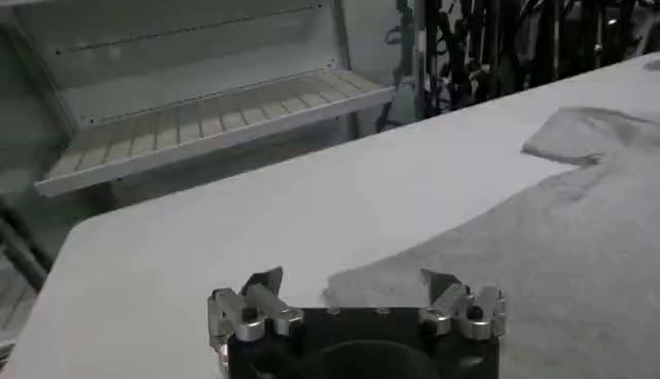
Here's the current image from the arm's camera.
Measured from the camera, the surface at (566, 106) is 56.4 centimeters away.
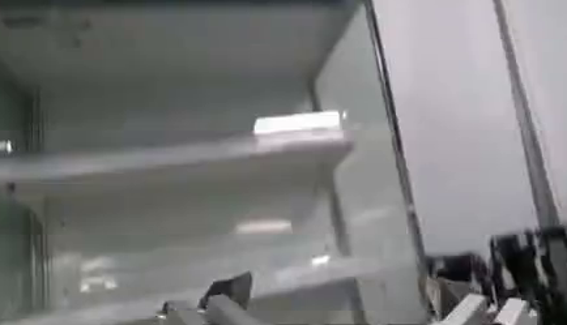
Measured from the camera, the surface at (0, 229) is 107.6 centimeters away.
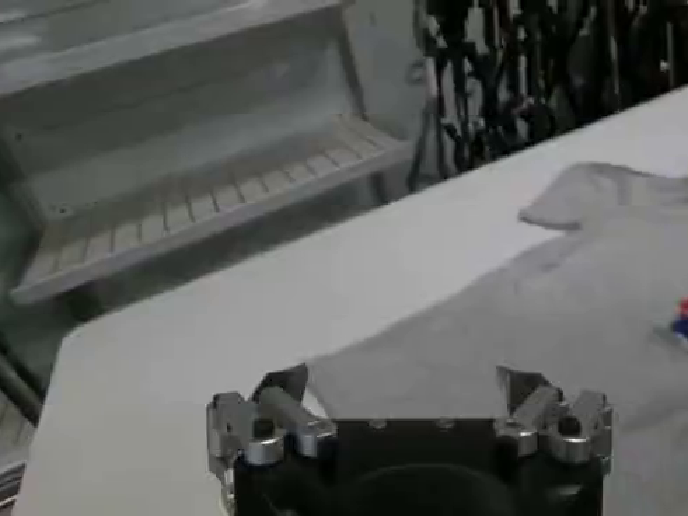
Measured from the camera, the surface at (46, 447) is 46.5 centimeters away.
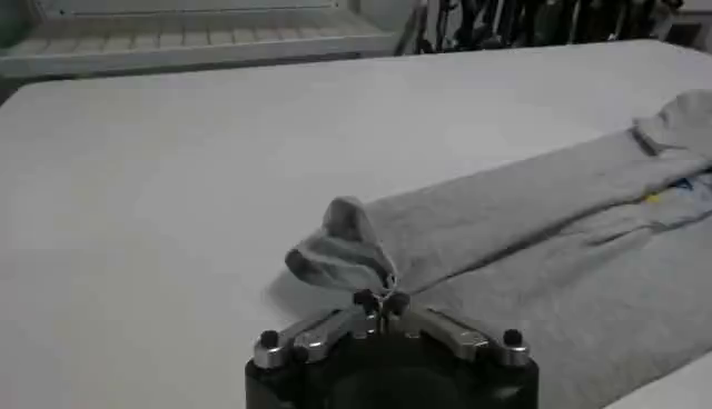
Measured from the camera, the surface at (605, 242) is 27.8 centimeters away.
